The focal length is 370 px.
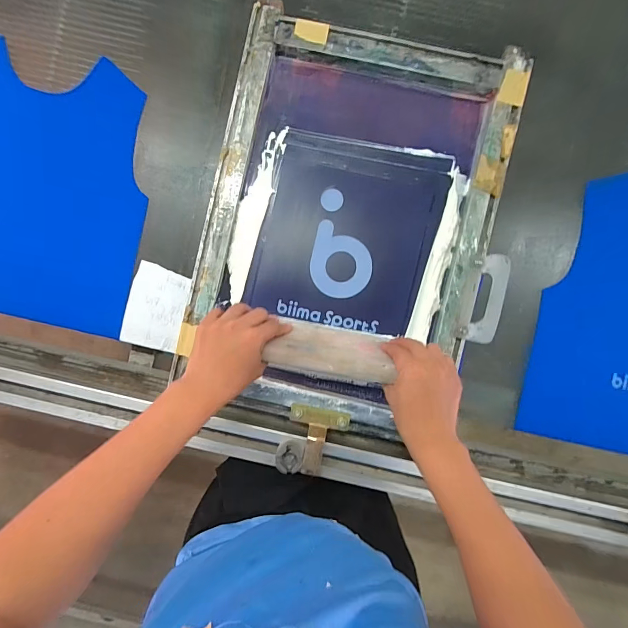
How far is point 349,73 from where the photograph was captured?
0.552 meters

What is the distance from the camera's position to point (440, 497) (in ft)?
1.250

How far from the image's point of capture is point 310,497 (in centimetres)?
53.7

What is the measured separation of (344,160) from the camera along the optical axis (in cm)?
55.0

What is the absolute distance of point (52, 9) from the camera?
56.3 cm

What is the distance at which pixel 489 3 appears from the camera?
1.783 ft

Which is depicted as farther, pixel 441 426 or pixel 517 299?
pixel 517 299

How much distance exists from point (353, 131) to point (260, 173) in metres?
0.150

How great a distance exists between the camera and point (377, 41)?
0.529m

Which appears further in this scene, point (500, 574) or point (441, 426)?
point (441, 426)

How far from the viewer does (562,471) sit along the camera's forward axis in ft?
1.796

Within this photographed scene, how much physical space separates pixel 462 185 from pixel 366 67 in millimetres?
215

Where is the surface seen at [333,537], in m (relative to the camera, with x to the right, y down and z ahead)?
(0.021, 0.237, 0.395)

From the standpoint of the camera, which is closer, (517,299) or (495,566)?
(495,566)

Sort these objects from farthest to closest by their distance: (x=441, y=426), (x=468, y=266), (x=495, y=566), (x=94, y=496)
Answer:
(x=468, y=266)
(x=441, y=426)
(x=495, y=566)
(x=94, y=496)

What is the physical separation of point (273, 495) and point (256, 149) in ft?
1.651

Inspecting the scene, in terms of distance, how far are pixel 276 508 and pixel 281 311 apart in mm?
273

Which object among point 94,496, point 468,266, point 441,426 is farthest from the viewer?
point 468,266

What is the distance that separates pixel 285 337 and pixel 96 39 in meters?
0.540

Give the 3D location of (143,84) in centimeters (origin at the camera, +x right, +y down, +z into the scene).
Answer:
(-25.7, -34.5, 56.1)

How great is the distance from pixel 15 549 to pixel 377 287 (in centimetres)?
47.2

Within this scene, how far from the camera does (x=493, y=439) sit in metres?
1.305

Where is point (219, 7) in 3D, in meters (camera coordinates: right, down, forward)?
(-0.142, -0.460, 0.562)
